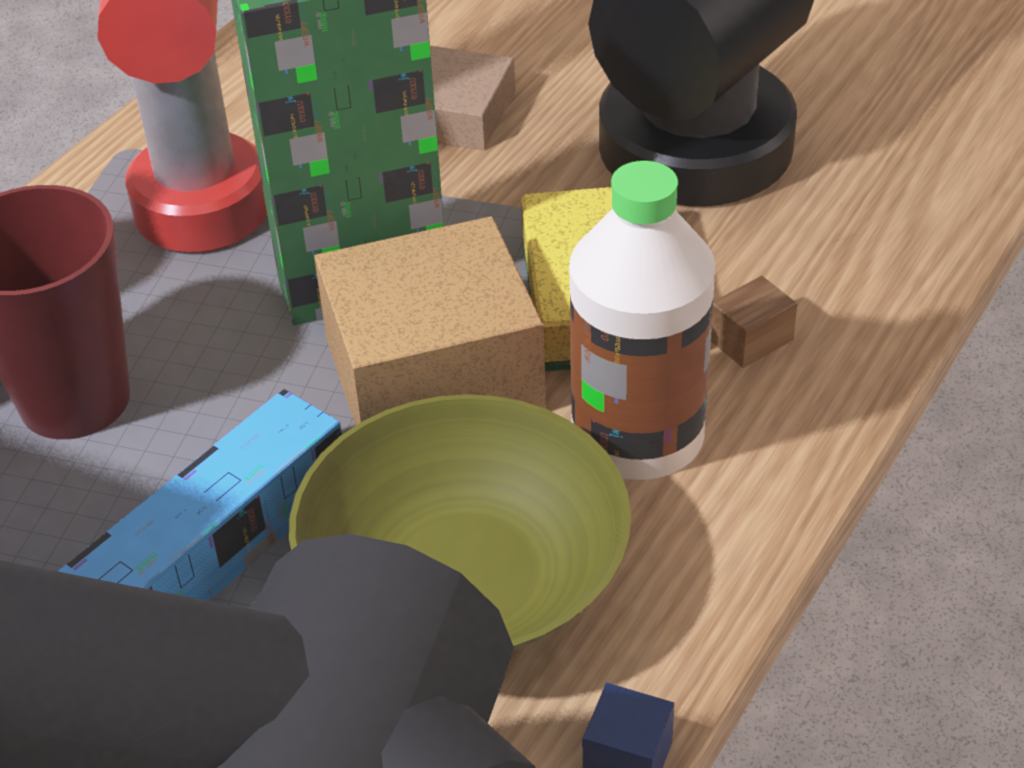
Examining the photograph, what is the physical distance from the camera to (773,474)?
34.79 inches

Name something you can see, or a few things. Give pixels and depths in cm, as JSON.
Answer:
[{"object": "bottle", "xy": [642, 327], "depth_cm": 81.0}, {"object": "box", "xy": [431, 319], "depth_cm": 87.9}]

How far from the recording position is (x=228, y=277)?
1004mm

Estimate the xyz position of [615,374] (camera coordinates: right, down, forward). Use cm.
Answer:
(5.0, -0.5, 83.6)

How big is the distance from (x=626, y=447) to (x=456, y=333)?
102mm

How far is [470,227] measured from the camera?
3.052 feet

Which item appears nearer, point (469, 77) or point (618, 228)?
point (618, 228)

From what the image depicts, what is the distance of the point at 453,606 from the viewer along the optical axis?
638mm

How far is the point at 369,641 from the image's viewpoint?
61.5 cm

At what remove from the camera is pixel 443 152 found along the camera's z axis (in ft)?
3.56

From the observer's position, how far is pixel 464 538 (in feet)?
2.80

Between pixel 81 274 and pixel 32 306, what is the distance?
0.03 m

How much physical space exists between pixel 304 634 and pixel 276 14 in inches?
13.64

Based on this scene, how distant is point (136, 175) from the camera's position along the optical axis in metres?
1.02

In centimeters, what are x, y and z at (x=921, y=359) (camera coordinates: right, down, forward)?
(22.1, -1.3, 93.9)

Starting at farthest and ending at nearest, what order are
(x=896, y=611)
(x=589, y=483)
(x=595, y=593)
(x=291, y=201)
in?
(x=896, y=611), (x=291, y=201), (x=589, y=483), (x=595, y=593)

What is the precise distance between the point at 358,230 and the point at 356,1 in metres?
0.14

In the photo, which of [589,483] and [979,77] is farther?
[979,77]
